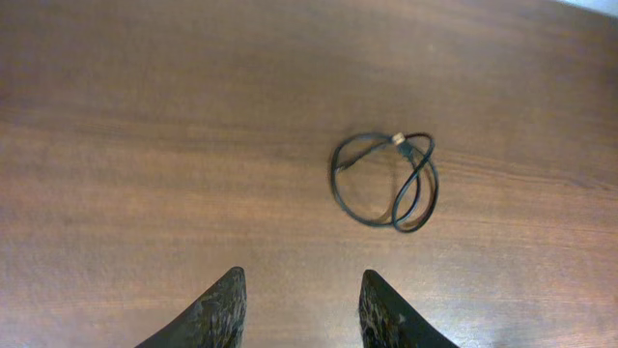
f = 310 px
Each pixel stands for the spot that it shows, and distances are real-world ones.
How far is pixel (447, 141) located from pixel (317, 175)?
9 inches
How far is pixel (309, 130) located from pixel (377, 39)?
8 inches
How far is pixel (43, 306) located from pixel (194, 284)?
5 inches
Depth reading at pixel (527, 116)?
21 inches
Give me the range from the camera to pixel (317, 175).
16 inches
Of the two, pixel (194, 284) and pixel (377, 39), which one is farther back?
pixel (377, 39)
